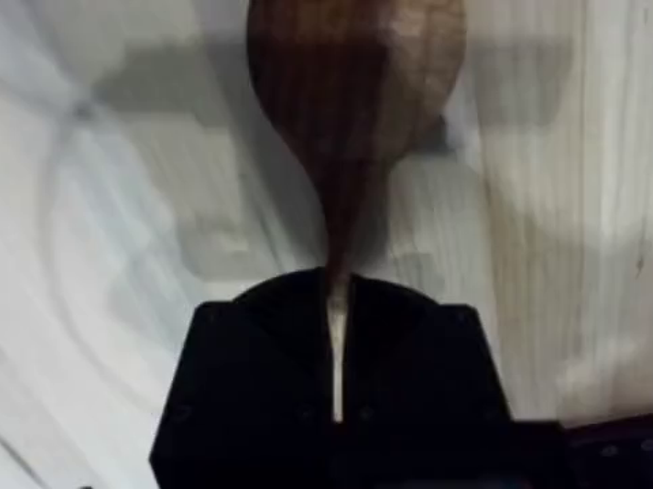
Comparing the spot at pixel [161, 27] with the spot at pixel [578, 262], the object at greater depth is the spot at pixel [578, 262].
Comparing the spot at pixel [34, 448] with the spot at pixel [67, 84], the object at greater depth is the spot at pixel [34, 448].
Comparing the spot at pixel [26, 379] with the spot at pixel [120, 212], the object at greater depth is the spot at pixel [26, 379].
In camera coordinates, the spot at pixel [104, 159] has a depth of 18.2 centimetres.
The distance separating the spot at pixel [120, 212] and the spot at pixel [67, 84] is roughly 5.0 centimetres.
